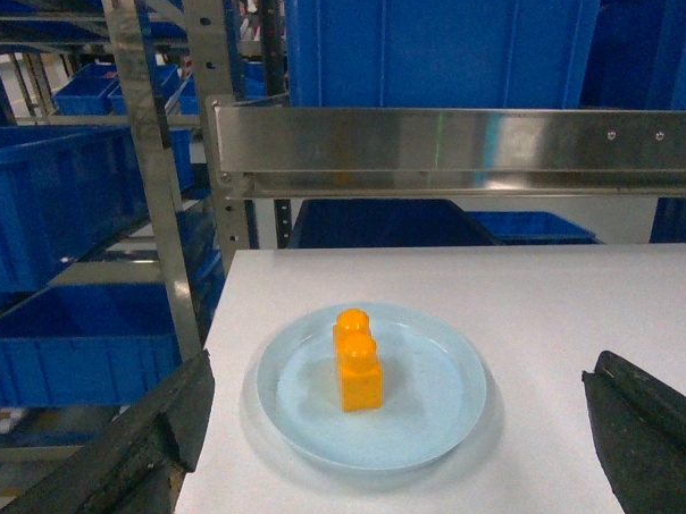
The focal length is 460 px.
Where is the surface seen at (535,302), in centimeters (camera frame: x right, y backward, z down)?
(20.5, -47.7, 4.9)

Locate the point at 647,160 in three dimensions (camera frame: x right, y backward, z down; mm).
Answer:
(355, -519, -113)

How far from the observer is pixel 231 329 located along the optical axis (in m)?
0.439

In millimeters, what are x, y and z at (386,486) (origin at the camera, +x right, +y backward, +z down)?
(29, -295, 152)

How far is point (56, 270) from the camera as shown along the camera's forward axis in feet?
2.046

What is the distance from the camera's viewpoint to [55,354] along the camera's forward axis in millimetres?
978

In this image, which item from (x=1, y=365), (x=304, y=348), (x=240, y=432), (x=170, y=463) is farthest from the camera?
(x=1, y=365)

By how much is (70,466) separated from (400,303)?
41.7 cm

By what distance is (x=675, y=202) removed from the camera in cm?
104.1

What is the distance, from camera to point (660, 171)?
527 mm

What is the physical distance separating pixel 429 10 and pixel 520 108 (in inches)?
5.61

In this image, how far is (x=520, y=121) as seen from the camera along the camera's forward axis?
49.5 centimetres

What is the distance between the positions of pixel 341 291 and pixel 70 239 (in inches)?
16.74

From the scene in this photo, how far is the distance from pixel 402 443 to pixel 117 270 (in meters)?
0.565

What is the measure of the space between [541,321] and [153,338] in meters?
0.792

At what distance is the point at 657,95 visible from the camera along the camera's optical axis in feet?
1.734

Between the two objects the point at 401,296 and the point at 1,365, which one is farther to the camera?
the point at 1,365

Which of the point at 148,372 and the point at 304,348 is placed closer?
the point at 304,348

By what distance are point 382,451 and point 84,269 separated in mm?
581

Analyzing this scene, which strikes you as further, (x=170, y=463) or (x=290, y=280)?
(x=290, y=280)

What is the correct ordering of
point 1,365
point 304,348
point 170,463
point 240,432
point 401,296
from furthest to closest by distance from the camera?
point 1,365
point 401,296
point 304,348
point 240,432
point 170,463

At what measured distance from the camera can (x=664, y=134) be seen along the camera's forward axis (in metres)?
0.506

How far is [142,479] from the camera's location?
75mm
